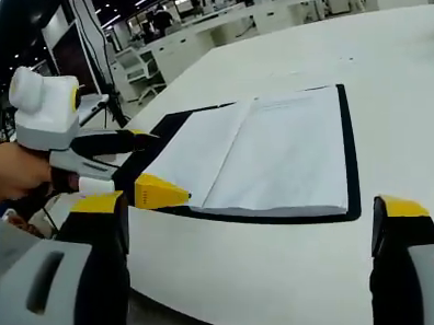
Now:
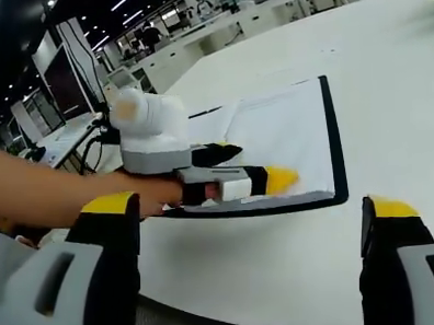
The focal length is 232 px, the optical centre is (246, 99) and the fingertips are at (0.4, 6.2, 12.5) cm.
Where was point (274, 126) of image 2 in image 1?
[289, 131]
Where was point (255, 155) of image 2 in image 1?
[268, 160]
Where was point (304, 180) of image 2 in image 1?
[317, 191]
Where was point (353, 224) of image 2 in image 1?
[362, 241]
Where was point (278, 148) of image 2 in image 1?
[293, 155]
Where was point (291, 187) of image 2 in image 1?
[304, 197]
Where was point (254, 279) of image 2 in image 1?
[259, 287]
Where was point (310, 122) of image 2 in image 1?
[326, 131]
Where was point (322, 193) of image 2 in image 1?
[335, 207]
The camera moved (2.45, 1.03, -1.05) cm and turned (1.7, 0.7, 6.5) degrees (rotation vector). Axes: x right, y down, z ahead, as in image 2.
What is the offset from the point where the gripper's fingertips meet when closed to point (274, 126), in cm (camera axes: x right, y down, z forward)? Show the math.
Match in image 1: (289, 131)
Lens distortion: small
Corrected for the turn = (289, 131) rotated by (-1.7, -0.7, -6.5) degrees = (290, 133)
Shift in x = 290 − 274 = 16 px
Pixels from centre = 290 − 246 = 44 px
Depth = (focal length × move right − pixels from centre × move ahead) / shift = (232 × 2.45 − 44 × (-1.05)) / 16 = (568.4 − (-46.2)) / 16 = 614.6 / 16 = 38.4 cm
Right of the camera = (x − centre x) × depth / focal length = (274 − 246) × 38.4 / 232 = 4.6 cm
Down from the camera = (y − centre y) × depth / focal length = (126 − 99) × 38.4 / 232 = 4.5 cm
From the fingertips = (right, down, depth) − fingertips = (4.6, 4.5, 38.4) − (0.4, 6.2, 12.5) = (4.2, -1.7, 25.9) cm
Is that point where the fingertips would close? no
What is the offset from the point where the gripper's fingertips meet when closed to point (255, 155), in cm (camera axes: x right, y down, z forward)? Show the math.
Match in image 1: (268, 160)
Lens distortion: small
Corrected for the turn = (268, 160) rotated by (-1.7, -0.7, -6.5) degrees = (273, 165)
Shift in x = 273 − 255 = 18 px
Pixels from centre = 273 − 246 = 27 px
Depth = (focal length × move right − pixels from centre × move ahead) / shift = (232 × 2.45 − 27 × (-1.05)) / 18 = (568.4 − (-28.35)) / 18 = 596.75 / 18 = 33.2 cm
Right of the camera ≈ 1.4 cm
Down from the camera ≈ 8.2 cm
From the fingertips = (right, down, depth) − fingertips = (1.4, 8.2, 33.2) − (0.4, 6.2, 12.5) = (1.0, 2.0, 20.7) cm
Is that point where the fingertips would close? no
